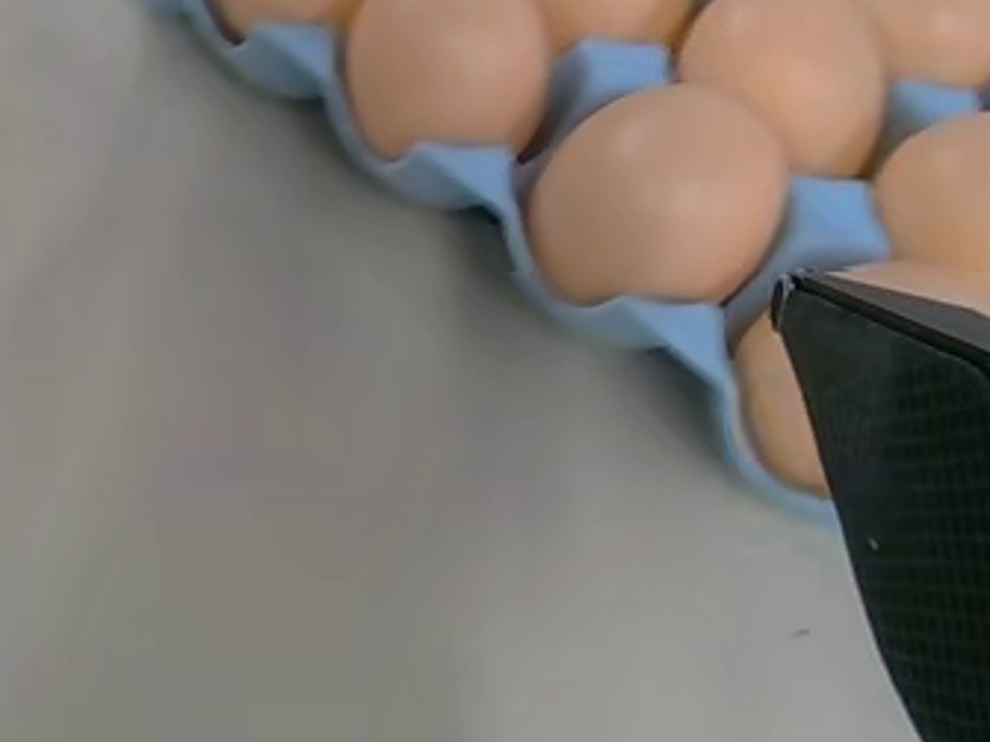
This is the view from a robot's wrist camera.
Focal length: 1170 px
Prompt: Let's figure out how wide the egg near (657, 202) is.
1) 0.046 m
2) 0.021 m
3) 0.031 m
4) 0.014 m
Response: 1

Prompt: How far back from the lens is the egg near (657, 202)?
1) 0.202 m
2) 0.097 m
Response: 1

